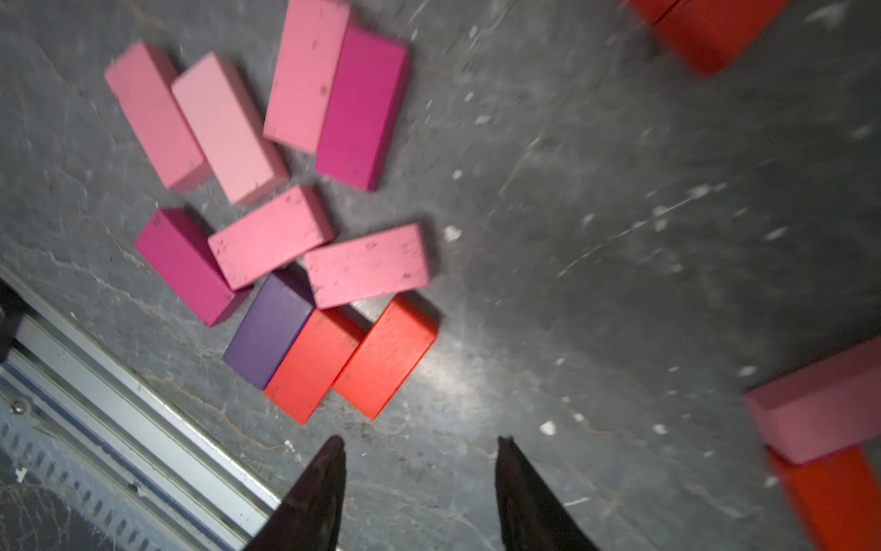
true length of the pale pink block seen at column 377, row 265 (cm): 6.1
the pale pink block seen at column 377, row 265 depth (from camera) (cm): 15.2
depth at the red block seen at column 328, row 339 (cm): 16.3
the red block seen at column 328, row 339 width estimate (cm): 2.9
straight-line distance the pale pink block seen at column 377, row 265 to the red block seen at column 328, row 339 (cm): 4.7
